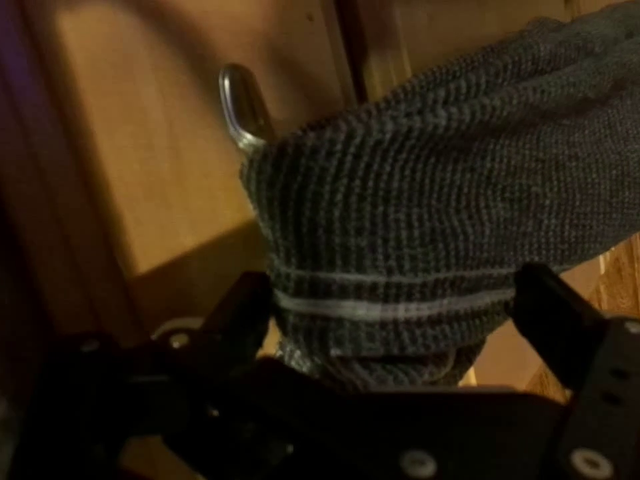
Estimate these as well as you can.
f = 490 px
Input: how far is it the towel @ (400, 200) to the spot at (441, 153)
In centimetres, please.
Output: ~2.3 cm
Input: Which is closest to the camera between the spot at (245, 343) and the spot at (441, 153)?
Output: the spot at (245, 343)
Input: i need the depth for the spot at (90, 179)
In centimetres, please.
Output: ~12.7 cm
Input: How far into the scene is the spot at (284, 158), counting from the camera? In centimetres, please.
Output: ~13.8 cm
